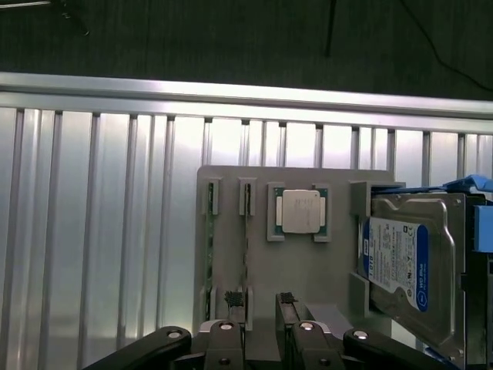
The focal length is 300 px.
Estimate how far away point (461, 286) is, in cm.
16.9
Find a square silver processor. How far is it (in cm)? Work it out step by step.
Position in the image: (300, 203)
Edges: (301, 190), (301, 233)
Apparent span = 233 - 190 = 43 px
Physical span: about 4.3 cm
Distance from the camera = focal length * physical span / apparent span = 300 * 4.3 / 43 = 30.0 cm
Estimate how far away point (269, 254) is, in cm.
31.1
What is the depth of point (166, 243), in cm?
31.5
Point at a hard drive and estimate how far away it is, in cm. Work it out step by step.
Position in the image: (414, 234)
Edges: (408, 330), (425, 193)
Apparent span = sqrt((425 - 408)^2 + (330 - 193)^2) = 138 px
Physical span: about 10.1 cm
Distance from the camera = focal length * physical span / apparent span = 300 * 10.1 / 138 = 22.0 cm
